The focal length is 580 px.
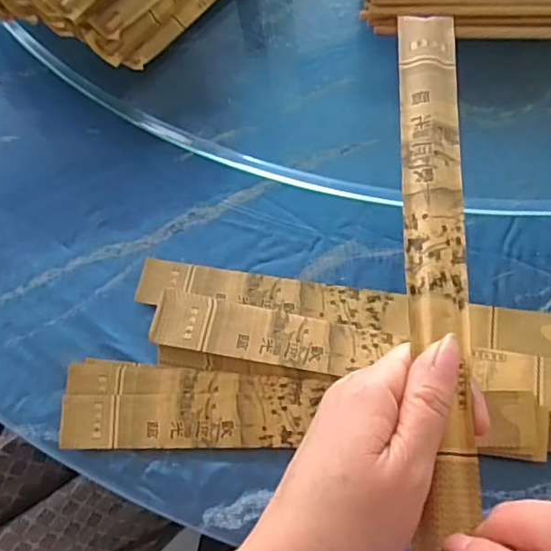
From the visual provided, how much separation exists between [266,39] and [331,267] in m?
0.171

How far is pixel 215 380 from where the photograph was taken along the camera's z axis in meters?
0.341

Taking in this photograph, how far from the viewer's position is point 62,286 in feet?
1.271

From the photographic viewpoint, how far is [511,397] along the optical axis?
311 millimetres

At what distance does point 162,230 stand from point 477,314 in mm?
213

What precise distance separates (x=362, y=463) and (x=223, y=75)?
0.978ft

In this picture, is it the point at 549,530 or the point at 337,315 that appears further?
the point at 337,315

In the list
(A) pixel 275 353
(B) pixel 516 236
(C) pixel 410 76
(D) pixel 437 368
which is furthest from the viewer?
(B) pixel 516 236

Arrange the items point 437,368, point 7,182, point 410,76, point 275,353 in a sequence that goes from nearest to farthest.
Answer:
point 437,368 → point 410,76 → point 275,353 → point 7,182

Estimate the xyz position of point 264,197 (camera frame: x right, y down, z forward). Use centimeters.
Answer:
(-0.7, -5.3, 40.1)

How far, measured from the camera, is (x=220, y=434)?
33.3cm

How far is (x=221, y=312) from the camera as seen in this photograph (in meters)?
0.351

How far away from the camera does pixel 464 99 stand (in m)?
0.404

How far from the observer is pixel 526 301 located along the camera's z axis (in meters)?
0.358

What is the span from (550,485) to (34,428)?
0.296 metres

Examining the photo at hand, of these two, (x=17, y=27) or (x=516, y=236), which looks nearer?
(x=516, y=236)

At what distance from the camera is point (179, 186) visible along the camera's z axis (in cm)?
41.2

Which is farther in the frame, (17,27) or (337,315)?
(17,27)

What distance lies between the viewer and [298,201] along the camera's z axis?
1.305 ft

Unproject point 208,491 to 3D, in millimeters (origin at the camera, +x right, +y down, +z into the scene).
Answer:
(-38, 122, 329)

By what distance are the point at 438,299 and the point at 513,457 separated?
0.402ft

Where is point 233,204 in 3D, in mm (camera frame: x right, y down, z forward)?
(-28, -48, 401)

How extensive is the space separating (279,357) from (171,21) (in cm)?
24.9
